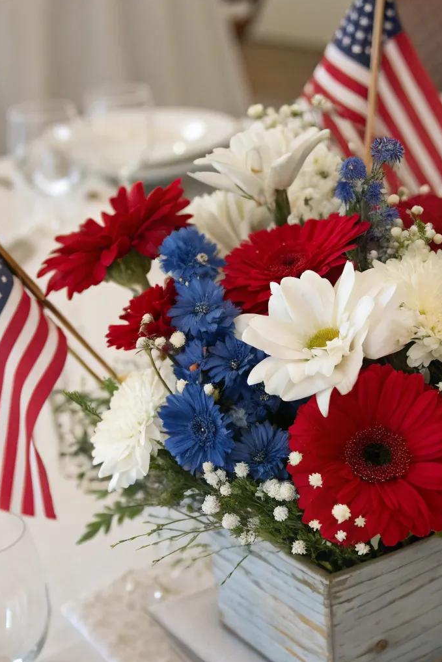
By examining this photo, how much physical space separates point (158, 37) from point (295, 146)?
2.18 m

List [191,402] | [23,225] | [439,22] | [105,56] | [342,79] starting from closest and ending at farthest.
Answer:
[191,402] → [342,79] → [23,225] → [439,22] → [105,56]

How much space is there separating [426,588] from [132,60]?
7.53ft

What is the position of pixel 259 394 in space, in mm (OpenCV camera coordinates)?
(20, 34, 542)

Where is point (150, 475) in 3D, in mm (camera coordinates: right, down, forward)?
(-42, 86, 612)

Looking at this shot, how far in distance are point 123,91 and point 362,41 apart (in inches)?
22.1

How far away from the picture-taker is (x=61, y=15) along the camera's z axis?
250 centimetres

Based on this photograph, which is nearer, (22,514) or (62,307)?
(22,514)

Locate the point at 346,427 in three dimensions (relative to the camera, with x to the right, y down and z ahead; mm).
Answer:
(61, 47, 496)

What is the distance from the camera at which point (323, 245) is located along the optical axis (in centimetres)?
54

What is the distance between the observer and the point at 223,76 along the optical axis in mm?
2991

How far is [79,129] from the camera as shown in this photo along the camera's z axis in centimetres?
137

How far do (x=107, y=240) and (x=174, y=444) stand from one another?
0.48ft

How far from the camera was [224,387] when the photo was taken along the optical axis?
54 centimetres

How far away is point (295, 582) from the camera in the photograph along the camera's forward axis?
588 mm

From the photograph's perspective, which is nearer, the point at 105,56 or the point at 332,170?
the point at 332,170

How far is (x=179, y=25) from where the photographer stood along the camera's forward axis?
9.13ft

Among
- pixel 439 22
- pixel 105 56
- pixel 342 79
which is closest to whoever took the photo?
pixel 342 79

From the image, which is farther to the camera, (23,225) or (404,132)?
(23,225)

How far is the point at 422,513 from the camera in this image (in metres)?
0.47

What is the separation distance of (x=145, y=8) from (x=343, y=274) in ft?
7.52

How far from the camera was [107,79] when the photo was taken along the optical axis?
8.67 ft

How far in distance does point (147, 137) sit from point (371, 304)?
96 centimetres
